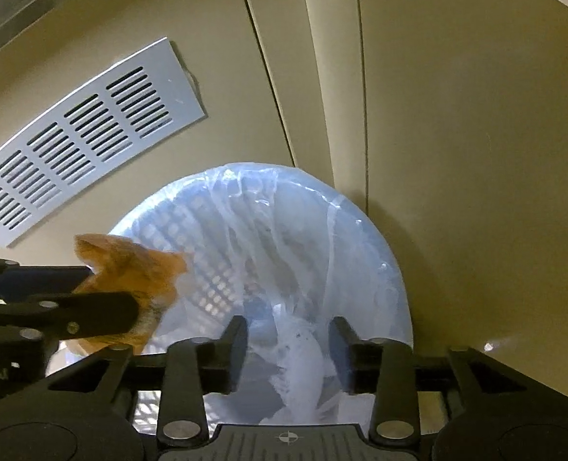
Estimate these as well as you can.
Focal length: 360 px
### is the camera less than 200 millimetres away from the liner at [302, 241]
No

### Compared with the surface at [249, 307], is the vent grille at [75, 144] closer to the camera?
Yes

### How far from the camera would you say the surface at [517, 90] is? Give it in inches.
4.1 inches or so.

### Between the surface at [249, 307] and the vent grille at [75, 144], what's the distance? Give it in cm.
Best guess: 24.1 centimetres.

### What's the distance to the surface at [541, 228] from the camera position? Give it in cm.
Roughly 12.7 centimetres.

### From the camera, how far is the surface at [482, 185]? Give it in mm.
158 millimetres, roughly.

